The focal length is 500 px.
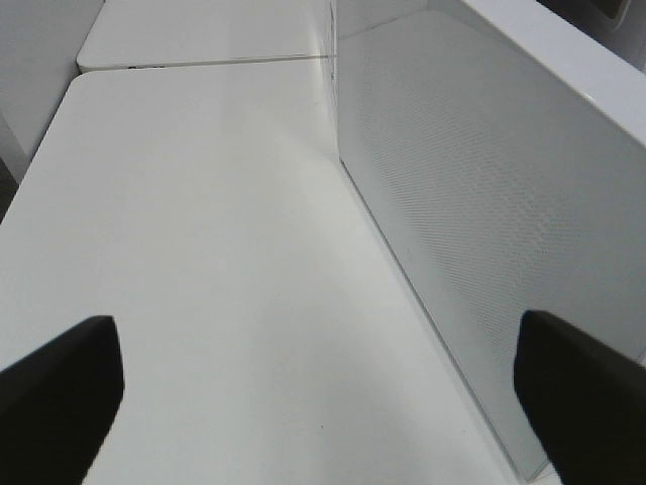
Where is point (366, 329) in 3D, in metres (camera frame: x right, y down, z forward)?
(0.037, 0.088, 0.401)

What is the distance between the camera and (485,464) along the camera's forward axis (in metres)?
0.333

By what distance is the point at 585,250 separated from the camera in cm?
21.6

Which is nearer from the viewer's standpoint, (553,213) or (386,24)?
(553,213)

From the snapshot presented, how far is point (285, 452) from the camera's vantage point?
13.45 inches

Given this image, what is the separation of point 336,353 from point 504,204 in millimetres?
187

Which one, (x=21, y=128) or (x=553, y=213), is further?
(x=21, y=128)

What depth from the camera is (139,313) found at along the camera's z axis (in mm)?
419

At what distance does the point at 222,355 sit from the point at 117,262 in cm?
14.3

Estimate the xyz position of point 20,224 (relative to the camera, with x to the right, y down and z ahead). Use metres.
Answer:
(-0.293, 0.004, 0.491)

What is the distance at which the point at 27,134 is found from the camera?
563mm

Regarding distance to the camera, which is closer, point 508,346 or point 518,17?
point 518,17

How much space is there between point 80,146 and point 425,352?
0.439 m

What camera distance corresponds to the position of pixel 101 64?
0.682 meters

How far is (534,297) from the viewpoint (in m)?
0.261

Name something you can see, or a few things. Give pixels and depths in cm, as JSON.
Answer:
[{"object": "bare bench", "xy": [202, 222], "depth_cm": 48.5}]

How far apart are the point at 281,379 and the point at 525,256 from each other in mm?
206

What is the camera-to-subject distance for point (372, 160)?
437 millimetres
